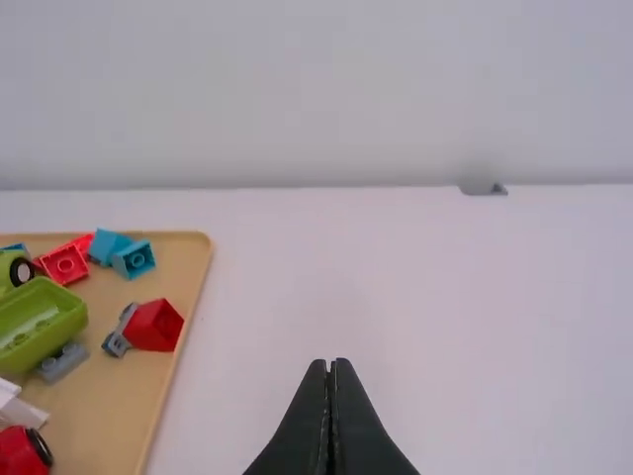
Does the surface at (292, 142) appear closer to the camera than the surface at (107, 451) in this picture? No.
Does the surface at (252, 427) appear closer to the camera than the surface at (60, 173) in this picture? Yes.
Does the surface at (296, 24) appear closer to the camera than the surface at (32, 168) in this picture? Yes.
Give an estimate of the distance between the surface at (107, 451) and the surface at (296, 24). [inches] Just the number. 18.2
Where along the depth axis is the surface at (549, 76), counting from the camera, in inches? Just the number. 20.2
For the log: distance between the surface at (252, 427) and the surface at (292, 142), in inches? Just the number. 15.3
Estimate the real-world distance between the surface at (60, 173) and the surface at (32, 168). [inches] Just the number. 1.5
